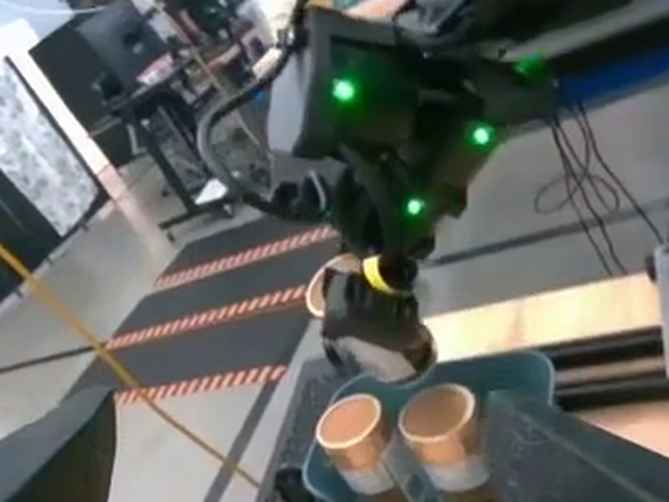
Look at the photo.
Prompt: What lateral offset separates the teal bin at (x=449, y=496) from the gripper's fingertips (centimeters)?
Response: right: 14.1

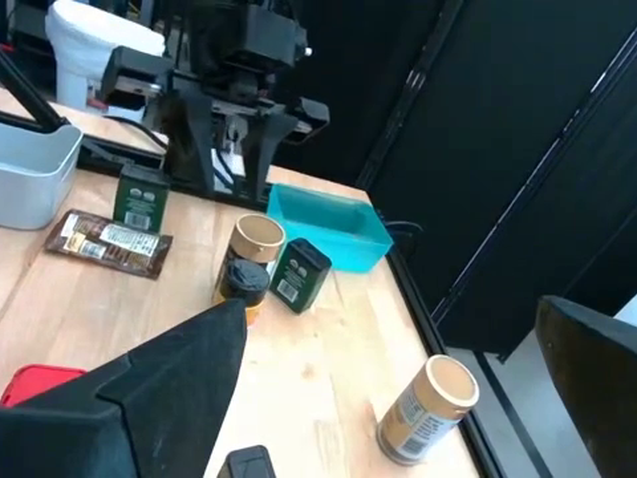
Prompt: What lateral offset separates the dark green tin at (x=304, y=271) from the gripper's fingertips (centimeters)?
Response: left: 6.2

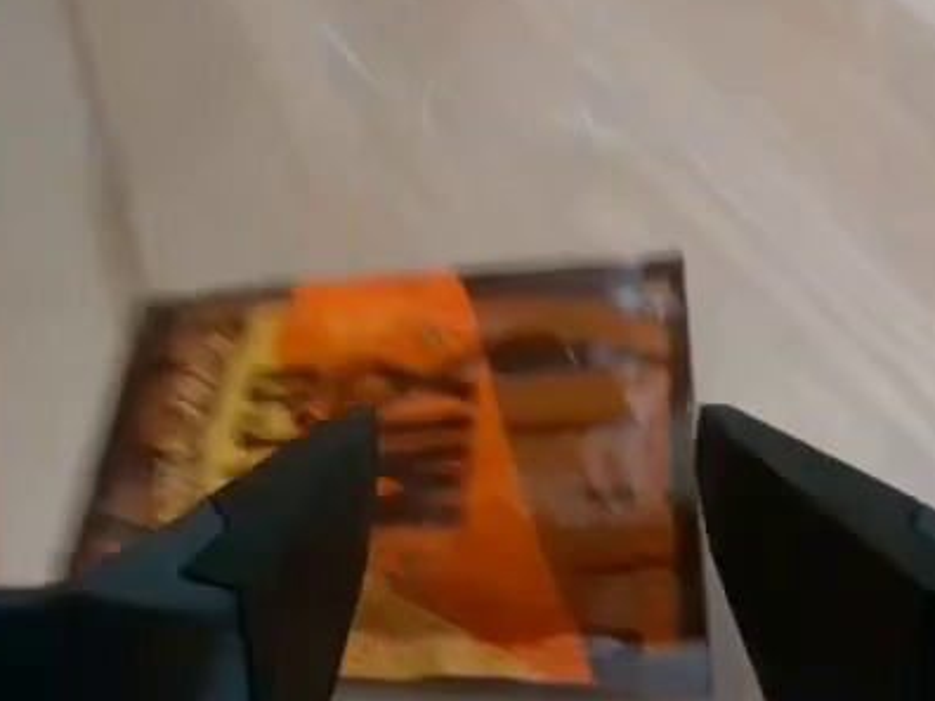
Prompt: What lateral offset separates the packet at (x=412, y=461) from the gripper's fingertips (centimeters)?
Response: left: 2.0

